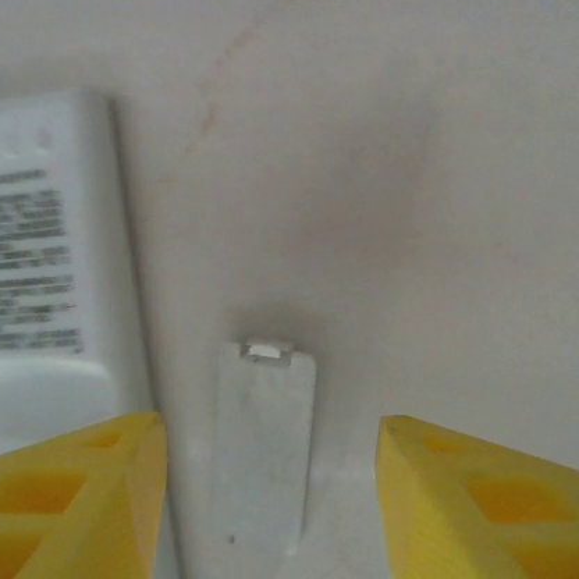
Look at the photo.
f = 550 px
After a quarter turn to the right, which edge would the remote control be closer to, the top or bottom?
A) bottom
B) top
B)
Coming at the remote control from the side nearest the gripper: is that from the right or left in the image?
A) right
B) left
A)
